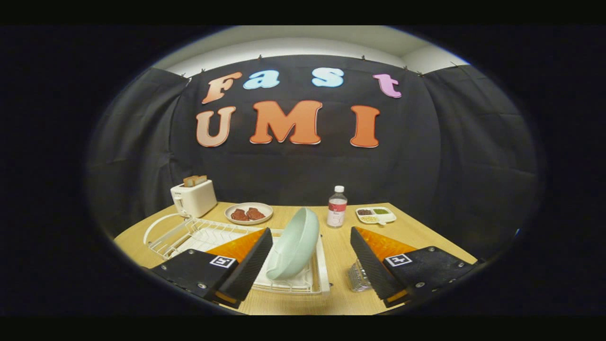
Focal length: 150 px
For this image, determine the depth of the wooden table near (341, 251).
37.1 cm
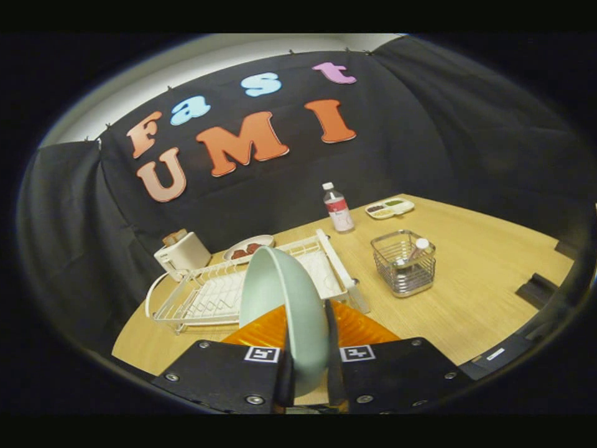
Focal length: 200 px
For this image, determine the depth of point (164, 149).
71.1 cm
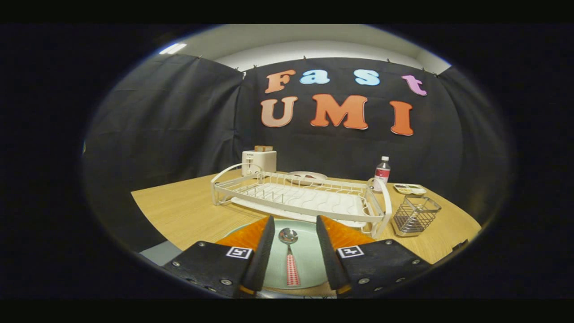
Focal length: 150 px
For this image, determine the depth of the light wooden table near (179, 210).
29.8 cm
